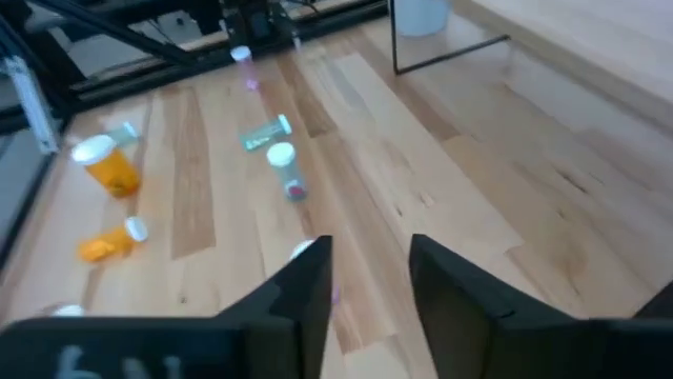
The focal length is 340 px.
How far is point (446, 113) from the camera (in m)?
0.42
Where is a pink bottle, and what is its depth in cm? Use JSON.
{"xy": [242, 54], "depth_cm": 50.5}
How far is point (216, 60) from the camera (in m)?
0.61
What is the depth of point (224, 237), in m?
0.35
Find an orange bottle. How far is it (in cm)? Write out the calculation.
Position in the image: (97, 154)
Edge pixels: (95, 179), (120, 151)
Apparent span = sqrt((120 - 95)^2 + (179 - 151)^2) = 38 px
Actual span ≈ 4.1 cm
Distance from the camera = focal length * actual span / apparent span = 340 * 4.1 / 38 = 36.7 cm
